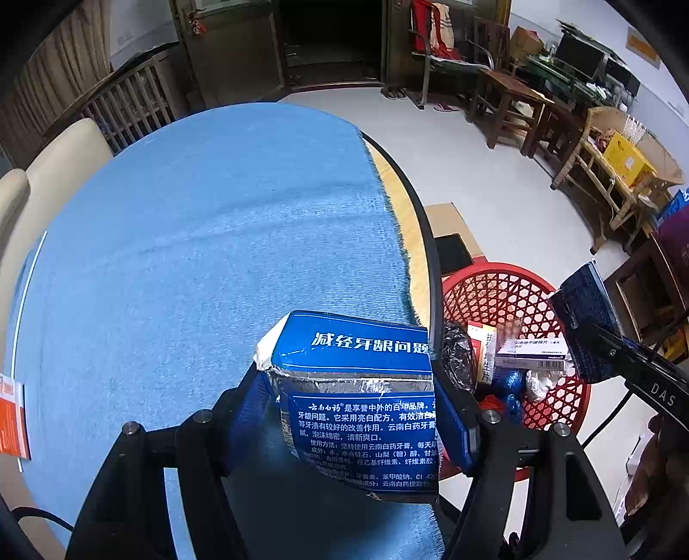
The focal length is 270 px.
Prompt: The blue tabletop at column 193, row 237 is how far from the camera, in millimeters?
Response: About 242 mm.

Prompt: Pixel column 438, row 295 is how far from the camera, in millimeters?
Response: About 201 mm.

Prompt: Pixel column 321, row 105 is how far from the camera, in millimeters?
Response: About 1649 mm.

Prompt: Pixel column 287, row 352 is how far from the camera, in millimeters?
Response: About 103 mm.

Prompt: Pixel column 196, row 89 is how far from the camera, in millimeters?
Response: About 1100 mm.

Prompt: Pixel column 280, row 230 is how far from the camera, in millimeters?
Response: About 236 mm.

